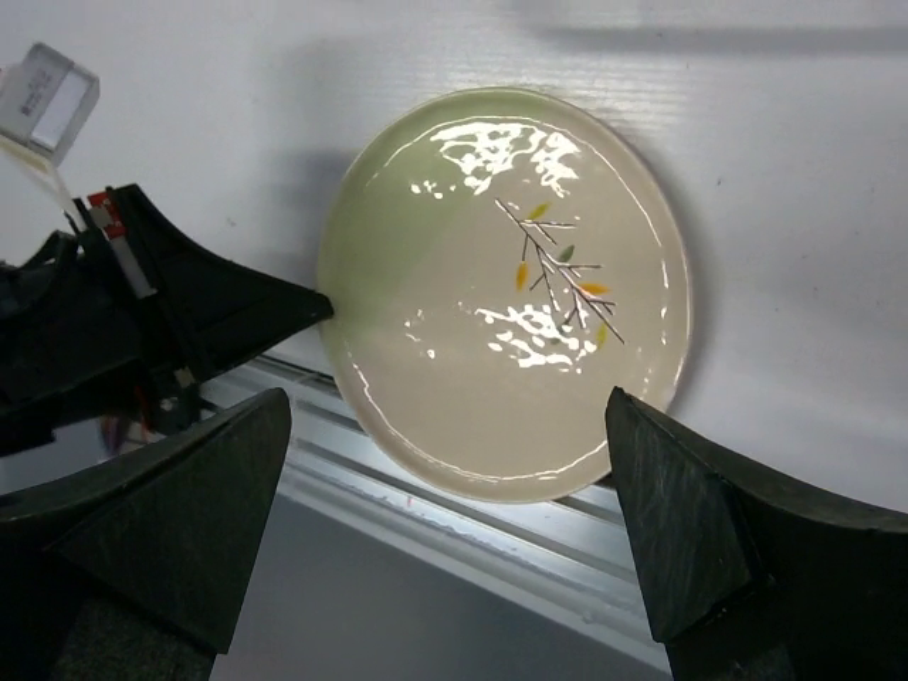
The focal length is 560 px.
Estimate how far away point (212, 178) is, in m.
0.389
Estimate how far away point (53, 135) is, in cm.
23.2
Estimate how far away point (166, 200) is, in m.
0.418
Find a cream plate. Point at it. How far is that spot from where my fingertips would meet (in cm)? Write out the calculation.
Where the fingertips would meet: pixel (444, 407), depth ≈ 14.9 cm
Cream plate: pixel (464, 368), depth ≈ 31.2 cm
Ahead = object depth - fingertip depth = 31.2 - 14.9 = 16.3 cm
Right of the fingertips ≈ 0.5 cm
Down from the fingertips ≈ -0.2 cm
Total distance = sqrt(ahead^2 + right^2 + down^2) = sqrt(16.3^2 + 0.5^2 + (-0.2)^2) = 16.3 cm
